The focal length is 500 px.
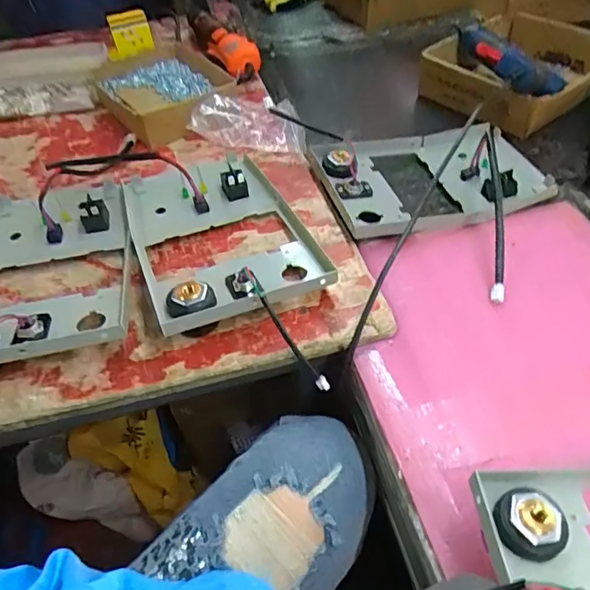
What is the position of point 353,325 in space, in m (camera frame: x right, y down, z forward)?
(0.048, 0.026, 0.411)

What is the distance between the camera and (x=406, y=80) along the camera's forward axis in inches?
37.82

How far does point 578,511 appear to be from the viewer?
27.7cm

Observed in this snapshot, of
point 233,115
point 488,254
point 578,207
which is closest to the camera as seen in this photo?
point 488,254

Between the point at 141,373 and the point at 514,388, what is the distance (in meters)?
0.29

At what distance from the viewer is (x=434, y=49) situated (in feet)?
2.33

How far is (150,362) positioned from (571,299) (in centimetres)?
35.9

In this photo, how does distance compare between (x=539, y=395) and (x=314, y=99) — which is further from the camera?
(x=314, y=99)

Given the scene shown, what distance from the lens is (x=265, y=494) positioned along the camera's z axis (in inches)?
14.26

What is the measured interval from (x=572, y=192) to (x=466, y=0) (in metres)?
0.62

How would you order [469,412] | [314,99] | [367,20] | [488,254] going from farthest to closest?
[367,20]
[314,99]
[488,254]
[469,412]

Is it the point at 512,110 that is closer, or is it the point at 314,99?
the point at 512,110

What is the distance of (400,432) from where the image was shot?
35.6cm

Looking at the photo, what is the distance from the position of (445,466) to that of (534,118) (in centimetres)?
46.8

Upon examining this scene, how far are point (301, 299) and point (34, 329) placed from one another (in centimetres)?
21.0

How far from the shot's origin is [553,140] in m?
0.61

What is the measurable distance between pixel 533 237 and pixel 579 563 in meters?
0.32

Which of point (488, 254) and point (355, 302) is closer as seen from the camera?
point (355, 302)

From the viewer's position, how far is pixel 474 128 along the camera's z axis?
1.958 ft

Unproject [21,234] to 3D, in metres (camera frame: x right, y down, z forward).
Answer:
(-0.266, -0.058, 0.506)

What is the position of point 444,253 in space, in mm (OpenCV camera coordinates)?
(141, -38, 471)

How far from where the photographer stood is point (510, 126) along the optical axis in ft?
2.01

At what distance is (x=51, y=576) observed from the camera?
29.1cm
